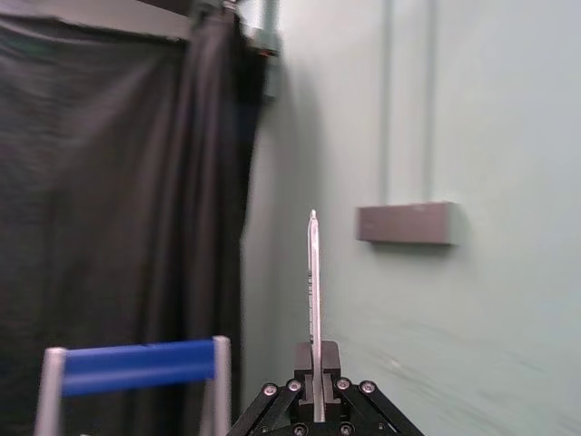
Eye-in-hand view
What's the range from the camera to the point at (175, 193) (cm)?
About 117.5 cm
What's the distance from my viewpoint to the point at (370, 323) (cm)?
About 92.5 cm
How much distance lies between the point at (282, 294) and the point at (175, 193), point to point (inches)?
About 20.3 in
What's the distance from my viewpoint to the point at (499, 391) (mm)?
About 639 mm
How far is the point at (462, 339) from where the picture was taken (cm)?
About 70.6 cm
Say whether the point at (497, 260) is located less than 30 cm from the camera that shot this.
No
